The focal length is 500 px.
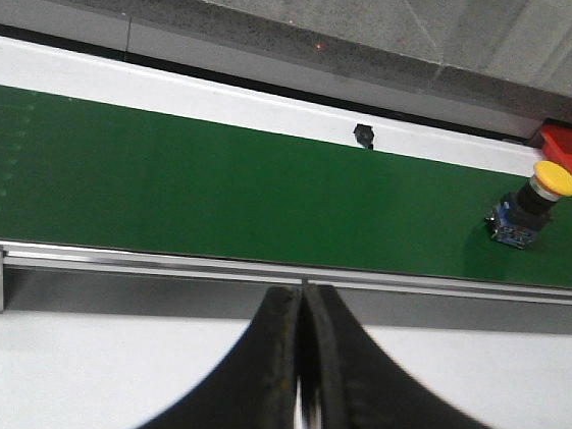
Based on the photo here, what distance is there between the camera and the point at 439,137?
688 millimetres

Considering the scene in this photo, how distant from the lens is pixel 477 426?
0.206 ft

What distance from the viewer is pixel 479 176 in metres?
0.507

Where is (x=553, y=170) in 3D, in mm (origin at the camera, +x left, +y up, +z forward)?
(-224, 37, 416)

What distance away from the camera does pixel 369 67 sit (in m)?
0.614

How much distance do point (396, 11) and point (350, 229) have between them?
0.439m

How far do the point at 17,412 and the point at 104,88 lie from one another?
34.4 cm

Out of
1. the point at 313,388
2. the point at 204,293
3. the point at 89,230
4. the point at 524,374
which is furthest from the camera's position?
the point at 524,374

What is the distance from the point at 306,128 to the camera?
1.979ft

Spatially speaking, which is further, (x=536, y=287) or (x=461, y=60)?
(x=461, y=60)

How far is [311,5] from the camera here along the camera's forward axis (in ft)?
2.012

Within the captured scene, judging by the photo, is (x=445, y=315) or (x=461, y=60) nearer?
(x=445, y=315)

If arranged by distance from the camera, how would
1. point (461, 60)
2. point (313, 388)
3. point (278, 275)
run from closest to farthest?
point (313, 388) < point (278, 275) < point (461, 60)

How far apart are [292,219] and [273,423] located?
319 mm

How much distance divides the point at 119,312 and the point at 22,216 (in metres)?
0.096

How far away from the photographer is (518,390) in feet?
1.403

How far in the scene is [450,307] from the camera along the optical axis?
0.470m

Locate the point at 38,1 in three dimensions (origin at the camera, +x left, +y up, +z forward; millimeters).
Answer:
(256, 220, 522)

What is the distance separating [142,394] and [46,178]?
155mm

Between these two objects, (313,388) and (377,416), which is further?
(313,388)

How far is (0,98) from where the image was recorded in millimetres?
375

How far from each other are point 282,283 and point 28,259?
16.5cm

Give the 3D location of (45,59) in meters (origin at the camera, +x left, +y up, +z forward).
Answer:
(0.253, 0.164, 0.534)
